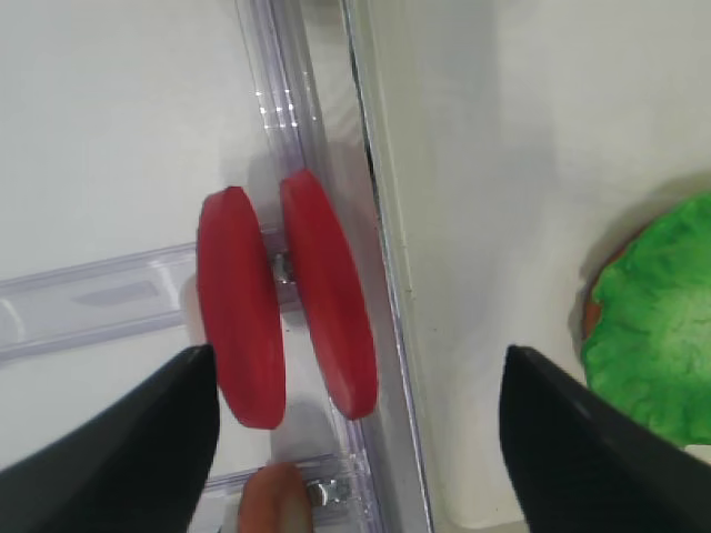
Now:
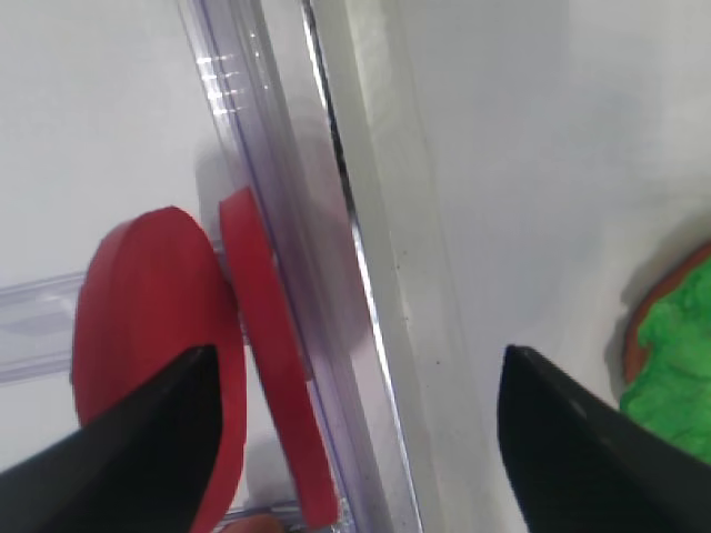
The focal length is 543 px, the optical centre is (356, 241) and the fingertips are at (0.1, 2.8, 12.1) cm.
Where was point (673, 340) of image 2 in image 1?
[619, 298]
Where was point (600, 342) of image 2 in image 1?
[563, 313]
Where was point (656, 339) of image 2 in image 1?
[605, 297]
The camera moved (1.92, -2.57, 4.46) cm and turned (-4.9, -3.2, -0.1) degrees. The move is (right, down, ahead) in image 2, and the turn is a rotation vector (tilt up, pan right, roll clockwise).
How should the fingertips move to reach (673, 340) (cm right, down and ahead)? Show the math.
Same point in image 1: (619, 298)
Lens distortion: small
Without the rotation = (619, 298) rotated by (4.9, 3.2, 0.1) degrees = (656, 253)
Shift in y = 253 - 340 = -87 px
Pixels from centre = 253 - 241 = 12 px
Depth = (focal length · move down - pixels from centre · move ahead) / shift = (543 · (-2.57) - 12 · 4.46) / (-87) = (-1395.51 - 53.52) / (-87) = -1449.03 / (-87) = 16.7 cm
Right of the camera ≈ 9.6 cm
Down from the camera ≈ 3.0 cm
From the fingertips = (right, down, depth) - fingertips = (9.6, 3.0, 16.7) - (0.1, 2.8, 12.1) = (9.5, 0.2, 4.6) cm
Between the fingers? no
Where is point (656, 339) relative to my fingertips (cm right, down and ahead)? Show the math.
Same point in image 1: (605, 297)
Lens distortion: small
Without the rotation = (605, 297) rotated by (4.9, 3.2, 0.1) degrees = (641, 252)
Shift in y = 252 - 339 = -87 px
Pixels from centre = 252 - 241 = 11 px
Depth = (focal length · move down - pixels from centre · move ahead) / shift = (543 · (-2.57) - 11 · 4.46) / (-87) = (-1395.51 - 49.06) / (-87) = -1444.57 / (-87) = 16.6 cm
Right of the camera = (x - centre x) · depth / focal length = (656 - 356) · 16.6 / 543 = 9.2 cm
Down from the camera = (y - centre y) · depth / focal length = (339 - 241) · 16.6 / 543 = 3.0 cm
From the fingertips = (right, down, depth) - fingertips = (9.2, 3.0, 16.6) - (0.1, 2.8, 12.1) = (9.1, 0.2, 4.5) cm
Between the fingers? no
